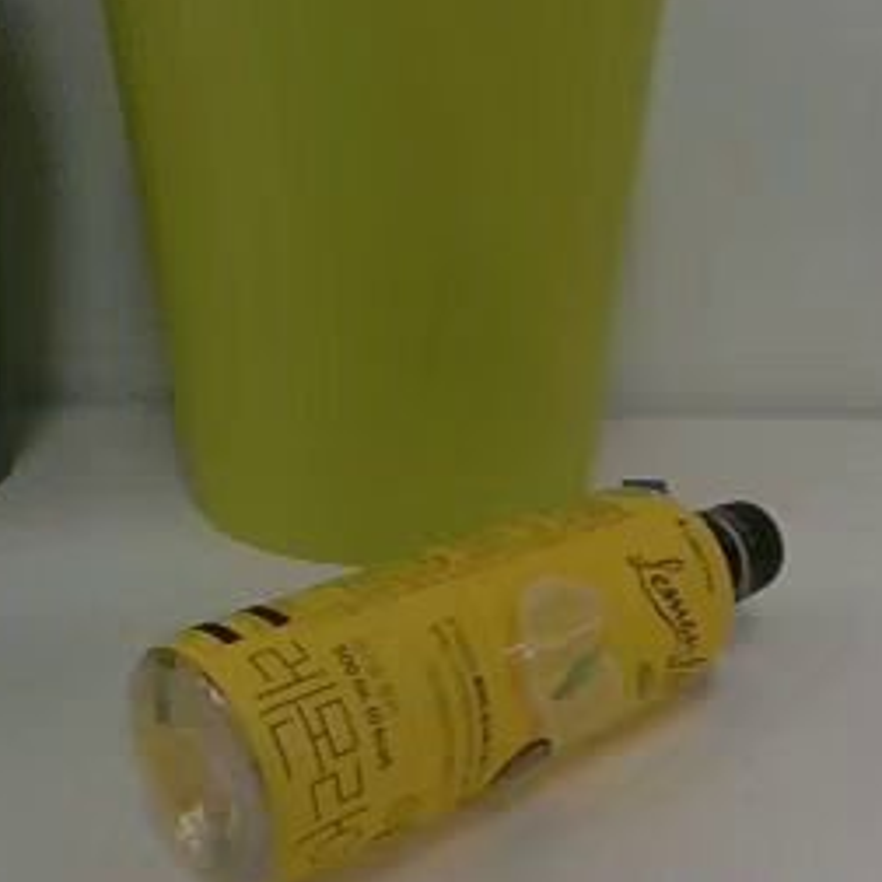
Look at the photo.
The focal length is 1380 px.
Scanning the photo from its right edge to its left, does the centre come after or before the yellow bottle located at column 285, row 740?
before

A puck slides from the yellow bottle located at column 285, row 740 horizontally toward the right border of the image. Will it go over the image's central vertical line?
yes

